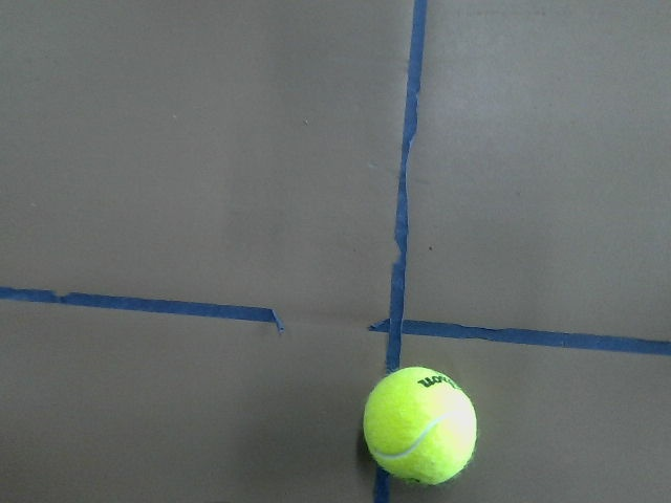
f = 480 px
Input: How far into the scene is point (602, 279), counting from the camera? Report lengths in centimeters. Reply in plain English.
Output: Point (602, 279) is at a depth of 33.3cm.
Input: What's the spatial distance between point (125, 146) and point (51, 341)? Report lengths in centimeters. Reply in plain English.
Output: The segment joining point (125, 146) and point (51, 341) has a length of 16.6cm.
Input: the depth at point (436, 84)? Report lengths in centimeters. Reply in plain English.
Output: Point (436, 84) lies at roughly 36.9cm from the camera.
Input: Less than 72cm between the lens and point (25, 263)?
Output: Yep
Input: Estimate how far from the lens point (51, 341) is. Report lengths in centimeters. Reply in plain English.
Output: Measured from the camera, point (51, 341) is 38.2cm away.
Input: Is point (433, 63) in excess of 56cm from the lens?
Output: Nope
